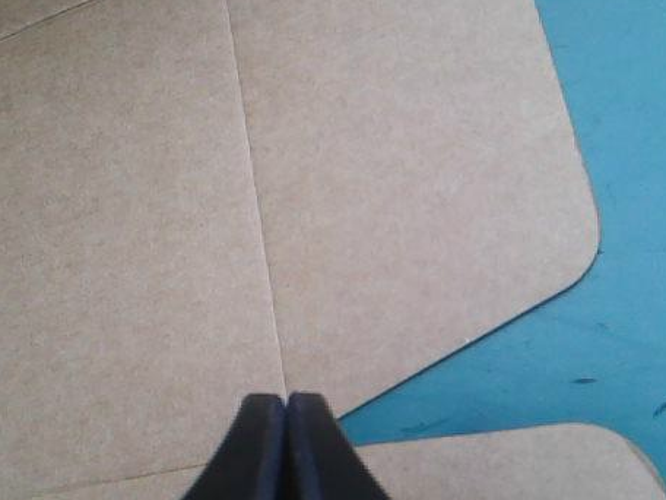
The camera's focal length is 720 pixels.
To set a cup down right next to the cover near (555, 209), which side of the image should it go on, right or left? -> right
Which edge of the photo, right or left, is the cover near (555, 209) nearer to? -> right
